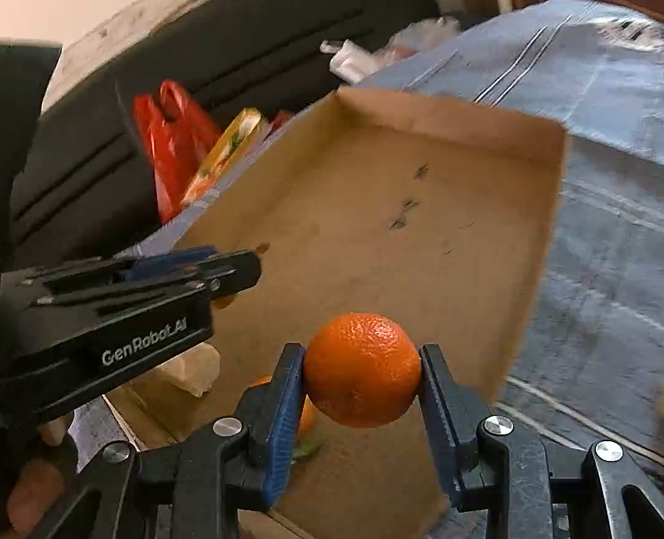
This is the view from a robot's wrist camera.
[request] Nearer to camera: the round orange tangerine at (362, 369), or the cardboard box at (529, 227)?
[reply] The round orange tangerine
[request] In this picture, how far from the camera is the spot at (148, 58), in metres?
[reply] About 0.886 metres
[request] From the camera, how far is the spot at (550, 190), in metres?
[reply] About 0.222 metres
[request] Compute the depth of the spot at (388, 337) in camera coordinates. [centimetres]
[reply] About 10.4 centimetres
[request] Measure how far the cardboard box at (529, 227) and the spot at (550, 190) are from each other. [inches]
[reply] About 1.4 inches
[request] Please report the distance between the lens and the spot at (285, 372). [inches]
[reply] About 4.0 inches
